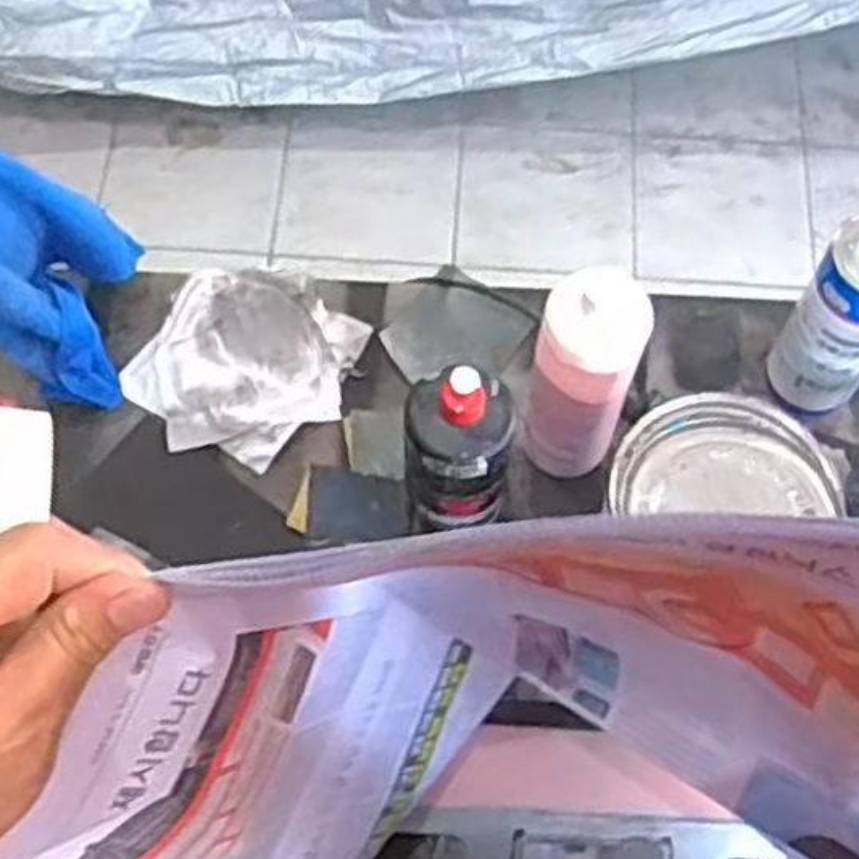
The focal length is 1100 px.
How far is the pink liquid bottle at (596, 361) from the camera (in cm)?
91.7
